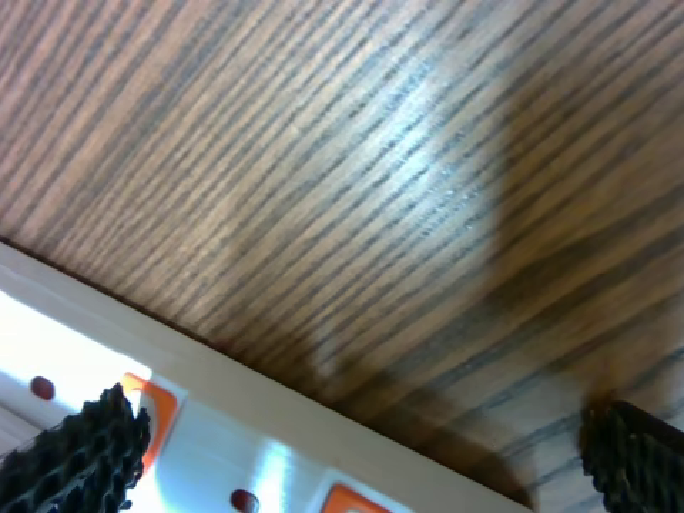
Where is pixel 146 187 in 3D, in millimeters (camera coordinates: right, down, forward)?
(-48, -17, 117)

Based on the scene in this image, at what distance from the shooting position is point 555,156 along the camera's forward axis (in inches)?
3.31

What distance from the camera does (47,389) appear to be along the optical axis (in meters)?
0.11

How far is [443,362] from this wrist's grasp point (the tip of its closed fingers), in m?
0.02

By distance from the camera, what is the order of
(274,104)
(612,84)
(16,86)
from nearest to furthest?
(612,84) → (274,104) → (16,86)

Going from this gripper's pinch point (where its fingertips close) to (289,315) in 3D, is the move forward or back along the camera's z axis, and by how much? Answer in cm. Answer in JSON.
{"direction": "forward", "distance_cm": 1.8}

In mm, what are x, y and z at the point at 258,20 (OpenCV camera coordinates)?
(-17, -49, 97)

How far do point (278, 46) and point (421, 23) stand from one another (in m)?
0.03

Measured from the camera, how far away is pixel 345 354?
0.360ft

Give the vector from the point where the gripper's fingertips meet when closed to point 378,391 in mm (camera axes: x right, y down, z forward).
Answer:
(2, -3, 15)

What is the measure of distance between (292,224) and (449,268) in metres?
0.04

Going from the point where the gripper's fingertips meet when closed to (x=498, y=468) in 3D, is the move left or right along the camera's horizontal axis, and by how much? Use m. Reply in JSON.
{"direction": "right", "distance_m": 0.029}

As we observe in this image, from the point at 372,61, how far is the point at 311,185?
29 mm

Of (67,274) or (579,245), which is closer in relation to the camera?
(579,245)

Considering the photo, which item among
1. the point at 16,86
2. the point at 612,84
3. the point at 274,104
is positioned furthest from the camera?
the point at 16,86

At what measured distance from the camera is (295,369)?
0.380 ft

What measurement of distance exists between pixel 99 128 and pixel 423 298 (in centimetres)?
8.9

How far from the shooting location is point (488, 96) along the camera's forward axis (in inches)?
3.36

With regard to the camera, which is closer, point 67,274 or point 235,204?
point 235,204

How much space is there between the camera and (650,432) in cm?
7.6

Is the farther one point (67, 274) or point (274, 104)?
point (67, 274)

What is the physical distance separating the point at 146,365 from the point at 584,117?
105 millimetres

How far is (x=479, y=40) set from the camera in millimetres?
84

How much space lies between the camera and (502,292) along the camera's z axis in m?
0.09

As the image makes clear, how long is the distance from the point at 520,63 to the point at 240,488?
0.334 ft

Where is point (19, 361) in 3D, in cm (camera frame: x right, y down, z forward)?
(-7.5, 2.5, 11.4)

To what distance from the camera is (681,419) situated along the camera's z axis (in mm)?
87
